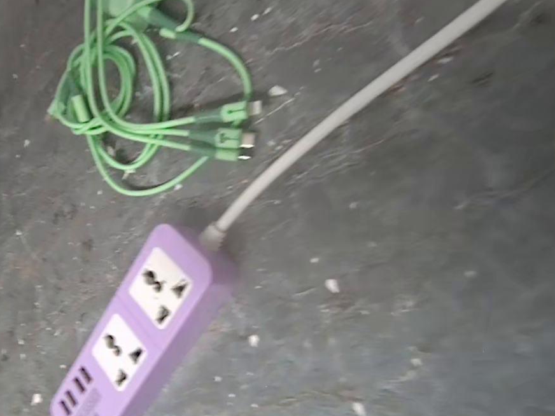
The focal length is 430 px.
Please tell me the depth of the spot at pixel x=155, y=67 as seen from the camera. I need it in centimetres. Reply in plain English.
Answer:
The spot at pixel x=155, y=67 has a depth from the camera of 29.2 cm.
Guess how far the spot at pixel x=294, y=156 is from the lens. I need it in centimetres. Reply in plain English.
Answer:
The depth of the spot at pixel x=294, y=156 is 24.4 cm.
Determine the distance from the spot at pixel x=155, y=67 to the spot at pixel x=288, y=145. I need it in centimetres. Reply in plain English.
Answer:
The segment joining the spot at pixel x=155, y=67 and the spot at pixel x=288, y=145 has a length of 10.9 cm.
